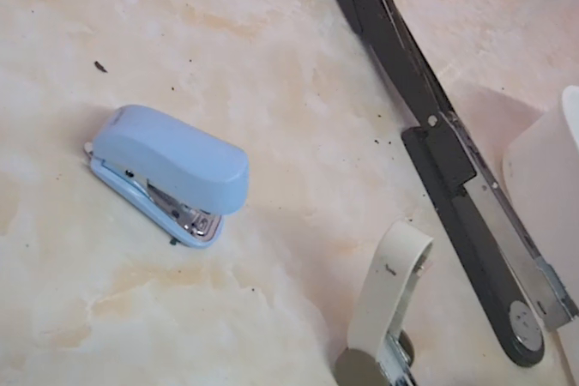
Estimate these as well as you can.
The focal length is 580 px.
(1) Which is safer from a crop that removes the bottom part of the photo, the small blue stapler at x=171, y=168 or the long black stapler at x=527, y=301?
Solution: the small blue stapler
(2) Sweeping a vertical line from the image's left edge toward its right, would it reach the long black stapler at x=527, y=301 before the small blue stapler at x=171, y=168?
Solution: no
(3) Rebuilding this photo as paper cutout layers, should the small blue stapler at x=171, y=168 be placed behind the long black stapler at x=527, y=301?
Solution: no
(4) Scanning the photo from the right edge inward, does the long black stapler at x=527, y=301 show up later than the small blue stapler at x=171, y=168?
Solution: no
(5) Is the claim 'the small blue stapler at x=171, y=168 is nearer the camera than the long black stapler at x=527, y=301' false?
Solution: no
